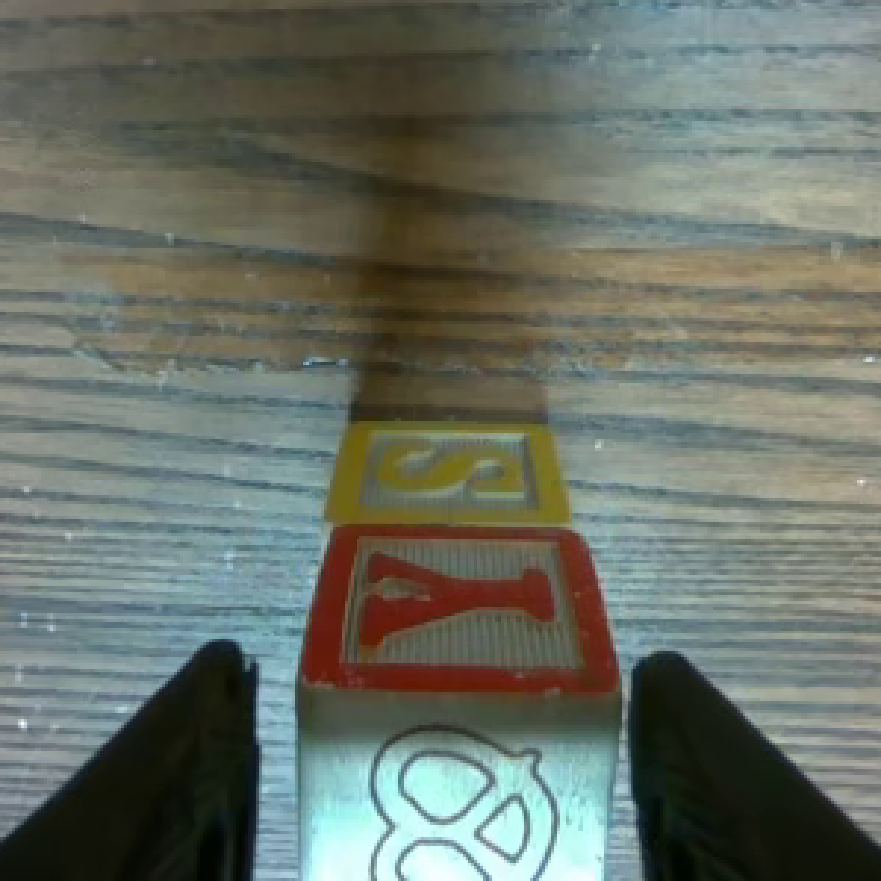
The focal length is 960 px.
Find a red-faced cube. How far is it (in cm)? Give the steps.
Location: (461, 685)
Edge pixels: (299, 702), (617, 702)
Apparent size = 617 − 299 = 318 px
Real size ≈ 2.9 cm
Distance = focal length × real size / apparent size = 960 × 2.9 / 318 = 8.8 cm
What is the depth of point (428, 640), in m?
0.091
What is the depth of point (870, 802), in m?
0.167
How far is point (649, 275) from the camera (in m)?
0.135
